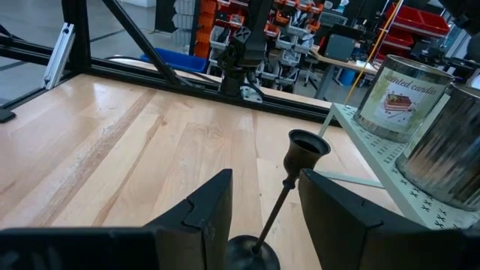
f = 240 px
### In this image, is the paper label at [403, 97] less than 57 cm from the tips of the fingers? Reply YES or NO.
YES

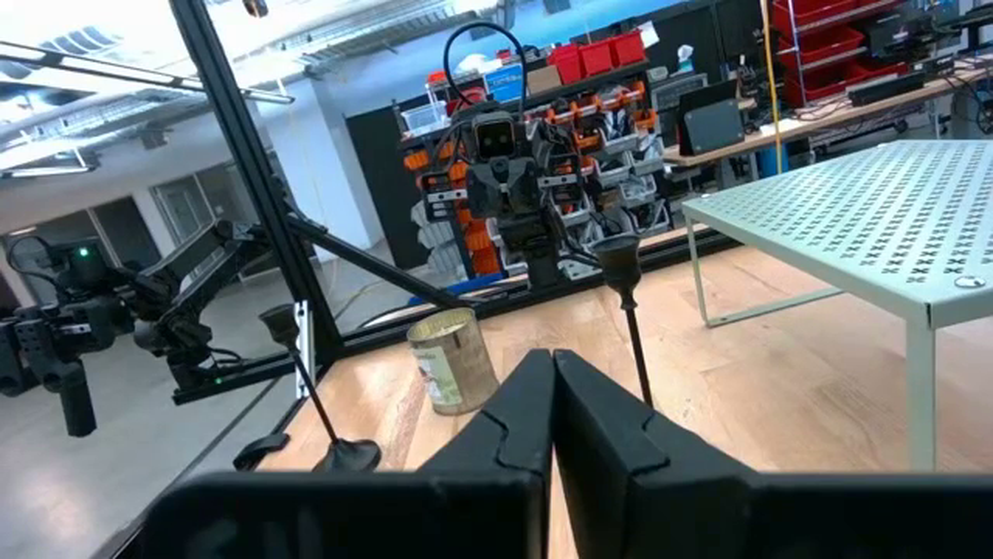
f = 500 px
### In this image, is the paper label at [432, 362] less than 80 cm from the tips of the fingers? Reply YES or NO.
YES

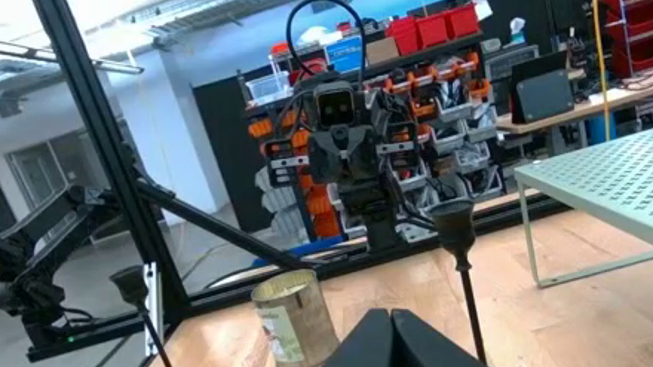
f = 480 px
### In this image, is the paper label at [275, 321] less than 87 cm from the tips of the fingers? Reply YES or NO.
YES

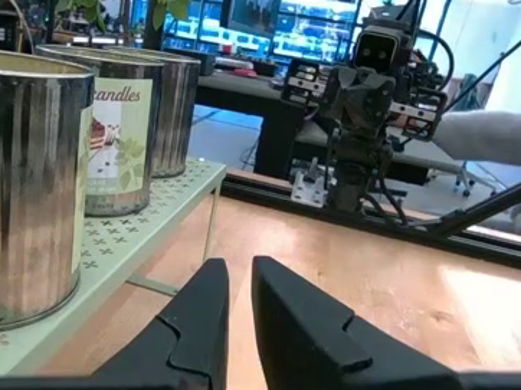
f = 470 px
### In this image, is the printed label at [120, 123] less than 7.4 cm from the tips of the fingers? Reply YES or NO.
NO

